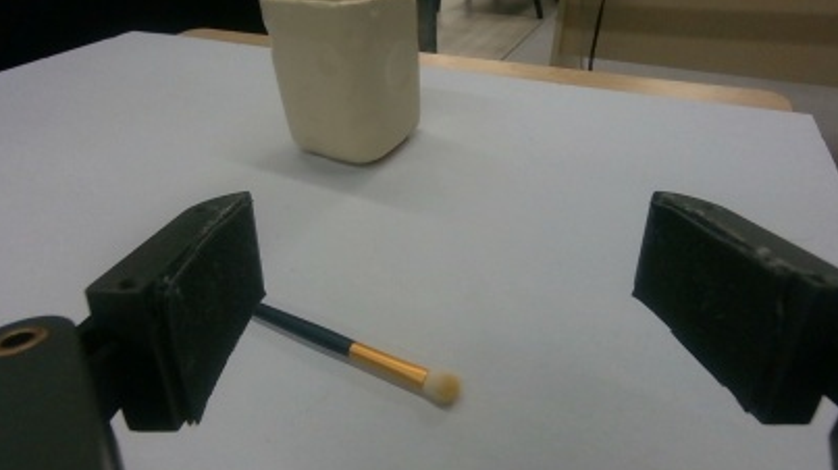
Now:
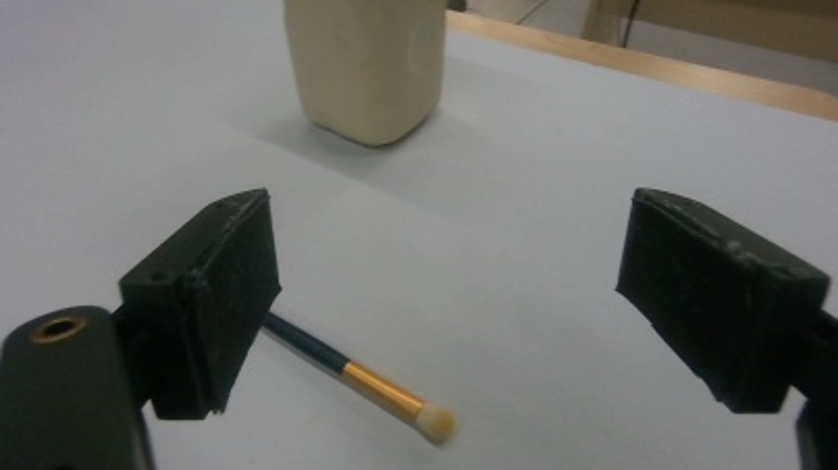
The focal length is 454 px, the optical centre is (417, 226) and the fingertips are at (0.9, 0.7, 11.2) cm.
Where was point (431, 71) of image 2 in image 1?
[409, 92]
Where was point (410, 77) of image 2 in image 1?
[389, 97]
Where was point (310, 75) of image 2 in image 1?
[298, 103]
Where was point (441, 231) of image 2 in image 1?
[432, 230]
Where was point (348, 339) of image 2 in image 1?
[350, 326]
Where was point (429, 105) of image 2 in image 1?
[409, 125]
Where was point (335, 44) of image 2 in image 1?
[320, 71]
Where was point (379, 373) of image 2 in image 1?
[383, 350]
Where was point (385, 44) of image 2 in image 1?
[365, 66]
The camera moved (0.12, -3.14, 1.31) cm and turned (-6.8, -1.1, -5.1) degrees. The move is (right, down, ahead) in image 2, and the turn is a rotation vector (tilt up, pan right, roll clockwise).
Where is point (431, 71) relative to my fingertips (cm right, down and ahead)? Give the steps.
Same point in image 1: (409, 92)
Lens distortion: small
Corrected for the turn = (409, 92) rotated by (6.8, 1.1, 5.1) degrees = (432, 31)
Shift in y = 31 − 71 = -40 px
Pixels from centre = 31 − 226 = -195 px
Depth = (focal length × move down − pixels from centre × move ahead) / shift = (454 × (-3.14) − (-195) × 1.31) / (-40) = (-1425.56 − (-255.45)) / (-40) = -1170.11 / (-40) = 29.3 cm
Right of the camera = (x − centre x) × depth / focal length = (431 − 417) × 29.3 / 454 = 0.9 cm
Down from the camera = (y − centre y) × depth / focal length = (71 − 226) × 29.3 / 454 = -10.0 cm
Offset = (right, down, depth) − fingertips = (0.9, -10.0, 29.3) − (0.9, 0.7, 11.2) = (0.0, -10.7, 18.1) cm
Would the fingertips close on that exact spot? no
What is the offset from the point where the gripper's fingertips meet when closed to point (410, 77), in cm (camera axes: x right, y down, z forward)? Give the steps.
Same point in image 1: (389, 97)
Lens distortion: small
Corrected for the turn = (389, 97) rotated by (6.8, 1.1, 5.1) degrees = (411, 35)
Shift in y = 35 − 77 = -42 px
Pixels from centre = 35 − 226 = -191 px
Depth = (focal length × move down − pixels from centre × move ahead) / shift = (454 × (-3.14) − (-191) × 1.31) / (-42) = (-1425.56 − (-250.21)) / (-42) = -1175.35 / (-42) = 28.0 cm
Right of the camera = (x − centre x) × depth / focal length = (410 − 417) × 28.0 / 454 = -0.4 cm
Down from the camera = (y − centre y) × depth / focal length = (77 − 226) × 28.0 / 454 = -9.2 cm
Offset = (right, down, depth) − fingertips = (-0.4, -9.2, 28.0) − (0.9, 0.7, 11.2) = (-1.3, -9.9, 16.8) cm
Would the fingertips close on that exact spot? no
